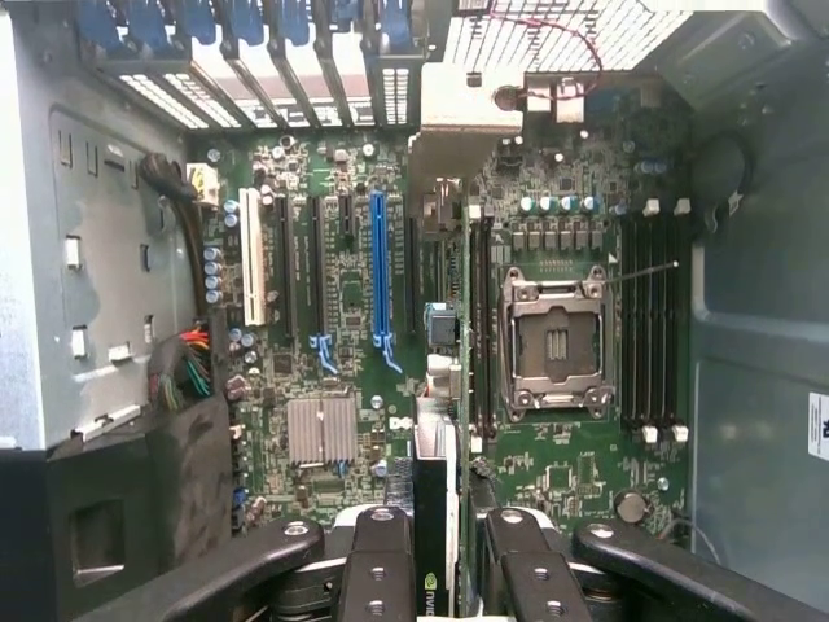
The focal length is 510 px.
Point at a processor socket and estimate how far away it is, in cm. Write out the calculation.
Pixel: (553, 331)
Opposite edges: (555, 282), (557, 408)
Apparent span = √((557 - 555)² + (408 - 282)²) = 126 px
Physical span ≈ 8.4 cm
Distance = focal length · physical span / apparent span = 510 · 8.4 / 126 = 34.0 cm
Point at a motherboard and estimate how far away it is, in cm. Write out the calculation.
Pixel: (565, 236)
Opposite edges: (229, 317), (687, 308)
Apparent span = √((687 - 229)² + (317 - 308)²) = 458 px
Physical span ≈ 30.4 cm
Distance = focal length · physical span / apparent span = 510 · 30.4 / 458 = 33.9 cm
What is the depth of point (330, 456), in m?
0.337
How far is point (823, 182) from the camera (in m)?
0.230
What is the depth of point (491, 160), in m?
0.332
